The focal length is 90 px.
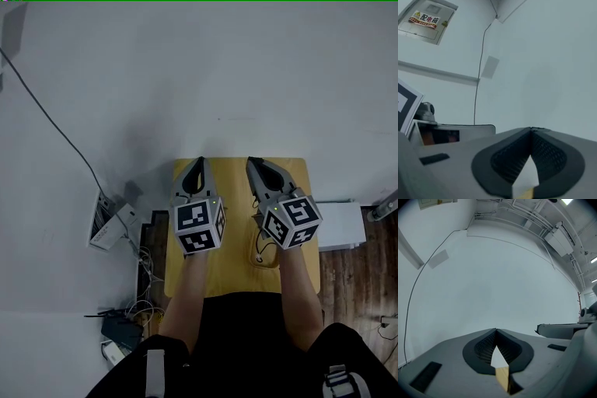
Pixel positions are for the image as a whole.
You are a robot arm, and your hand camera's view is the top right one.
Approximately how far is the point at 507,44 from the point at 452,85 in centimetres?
53.1

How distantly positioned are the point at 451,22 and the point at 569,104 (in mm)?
1075

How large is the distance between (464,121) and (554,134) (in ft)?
2.483

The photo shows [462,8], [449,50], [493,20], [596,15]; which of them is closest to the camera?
[596,15]

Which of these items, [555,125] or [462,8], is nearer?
[555,125]

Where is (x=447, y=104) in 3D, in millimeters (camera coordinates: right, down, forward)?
(-368, 42, 709)

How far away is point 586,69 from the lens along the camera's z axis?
0.218 m

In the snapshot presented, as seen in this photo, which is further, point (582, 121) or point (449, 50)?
point (449, 50)

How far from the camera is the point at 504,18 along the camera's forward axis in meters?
0.767

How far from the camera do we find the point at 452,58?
0.688 metres

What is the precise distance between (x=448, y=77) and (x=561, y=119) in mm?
792

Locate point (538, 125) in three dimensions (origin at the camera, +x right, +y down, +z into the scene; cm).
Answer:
(18.1, 13.0, 41.0)

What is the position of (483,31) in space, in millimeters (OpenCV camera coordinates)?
(-186, -669, 830)

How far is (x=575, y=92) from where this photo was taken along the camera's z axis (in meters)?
0.262

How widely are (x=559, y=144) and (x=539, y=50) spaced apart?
48.2cm

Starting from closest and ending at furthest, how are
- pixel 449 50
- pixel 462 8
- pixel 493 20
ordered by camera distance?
pixel 449 50
pixel 462 8
pixel 493 20

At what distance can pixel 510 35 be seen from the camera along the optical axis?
64.5 centimetres

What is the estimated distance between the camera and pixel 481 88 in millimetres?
818

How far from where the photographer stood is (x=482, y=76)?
0.796 meters

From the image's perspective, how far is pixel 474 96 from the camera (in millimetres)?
820

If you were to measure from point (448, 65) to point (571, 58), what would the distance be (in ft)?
2.531

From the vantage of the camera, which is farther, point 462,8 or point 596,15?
point 462,8

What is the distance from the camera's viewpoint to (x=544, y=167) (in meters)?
0.078
